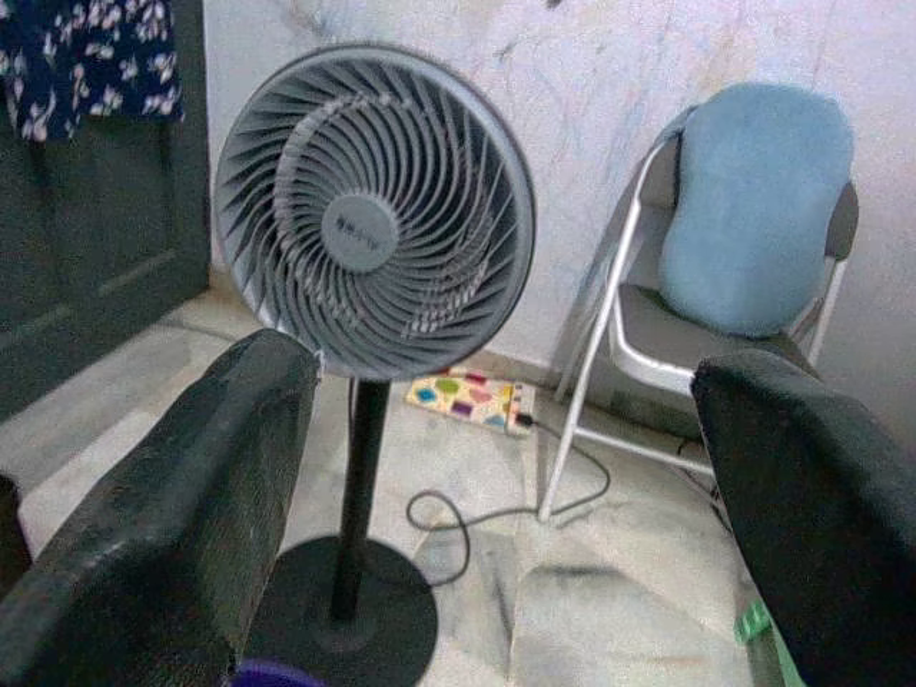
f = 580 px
Prompt: depth from camera for the blue cushion
Response: Depth: 98.4 cm.

Prompt: Okay, and how long is the blue cushion?
Response: About 43.7 cm, I think.

